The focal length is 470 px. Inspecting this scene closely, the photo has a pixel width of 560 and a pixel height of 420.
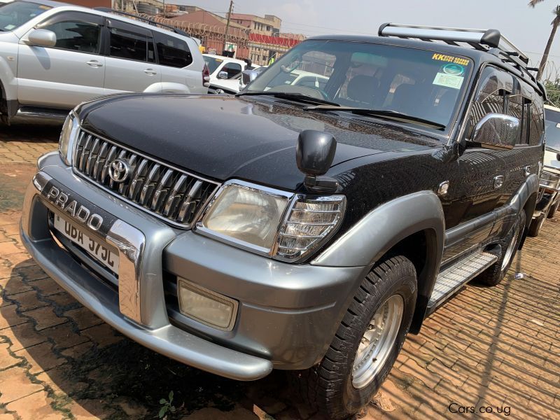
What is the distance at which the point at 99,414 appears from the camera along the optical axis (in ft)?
6.78

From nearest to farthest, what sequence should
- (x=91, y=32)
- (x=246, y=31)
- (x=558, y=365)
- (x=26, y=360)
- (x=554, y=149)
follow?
(x=26, y=360) → (x=558, y=365) → (x=91, y=32) → (x=554, y=149) → (x=246, y=31)

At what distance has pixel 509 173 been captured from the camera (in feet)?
12.5

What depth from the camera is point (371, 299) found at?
2.06m

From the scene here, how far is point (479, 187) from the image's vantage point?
310 centimetres

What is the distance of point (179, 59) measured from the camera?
27.1 ft

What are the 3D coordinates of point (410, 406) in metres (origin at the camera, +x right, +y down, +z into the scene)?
(0.73, 1.10, 2.62)

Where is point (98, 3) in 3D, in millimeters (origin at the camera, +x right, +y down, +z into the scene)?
(-8864, -10060, 22719)

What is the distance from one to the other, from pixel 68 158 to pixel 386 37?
2415mm

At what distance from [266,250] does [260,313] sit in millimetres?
235

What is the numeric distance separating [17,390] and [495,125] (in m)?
2.92

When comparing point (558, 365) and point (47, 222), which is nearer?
point (47, 222)

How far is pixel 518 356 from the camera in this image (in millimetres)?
3475

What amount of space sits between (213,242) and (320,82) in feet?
6.43

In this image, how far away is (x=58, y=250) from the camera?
236 centimetres

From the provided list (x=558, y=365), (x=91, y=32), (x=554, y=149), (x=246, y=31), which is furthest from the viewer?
(x=246, y=31)

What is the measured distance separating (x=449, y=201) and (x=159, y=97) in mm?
1788

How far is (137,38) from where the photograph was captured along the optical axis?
25.0 ft

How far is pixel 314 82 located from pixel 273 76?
0.40 metres

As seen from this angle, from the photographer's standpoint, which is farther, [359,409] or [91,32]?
[91,32]

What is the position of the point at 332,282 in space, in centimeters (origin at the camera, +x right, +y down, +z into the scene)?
(20, 28, 178)

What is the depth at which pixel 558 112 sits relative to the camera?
962 centimetres
